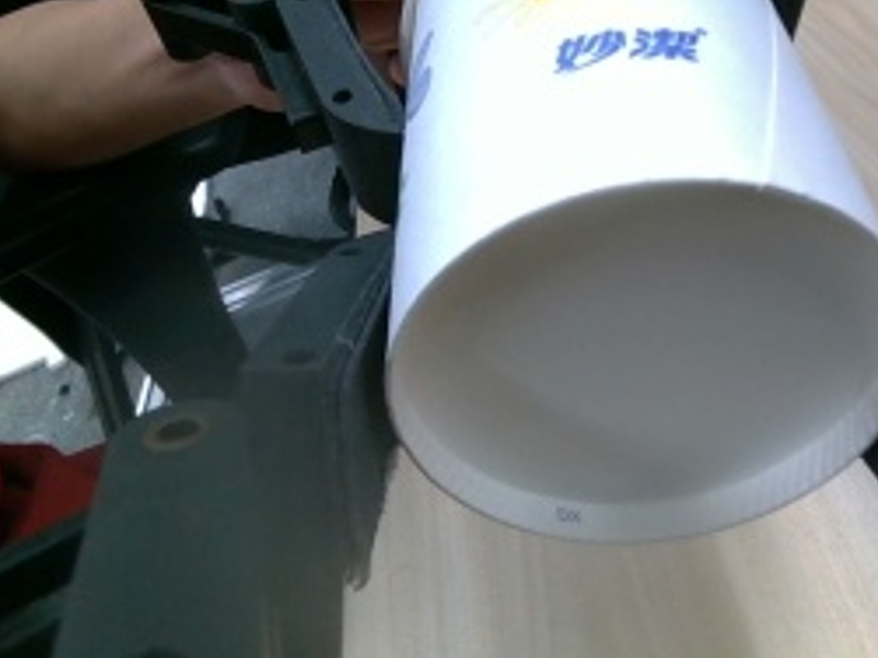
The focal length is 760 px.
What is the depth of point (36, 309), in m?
1.129
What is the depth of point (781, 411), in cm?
7.9
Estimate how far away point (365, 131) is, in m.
0.115
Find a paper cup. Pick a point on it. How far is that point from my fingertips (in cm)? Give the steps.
Where the fingertips would meet: at (611, 281), depth ≈ 11.2 cm
Paper cup: at (659, 320), depth ≈ 7.1 cm
Forward = object depth - fingertip depth = 7.1 - 11.2 = -4.1 cm
Right of the fingertips ≈ 0.1 cm
Down from the fingertips ≈ 0.1 cm
Straight-line distance = sqrt(forward^2 + right^2 + down^2) = sqrt((-4.1)^2 + 0.1^2 + 0.1^2) = 4.1 cm
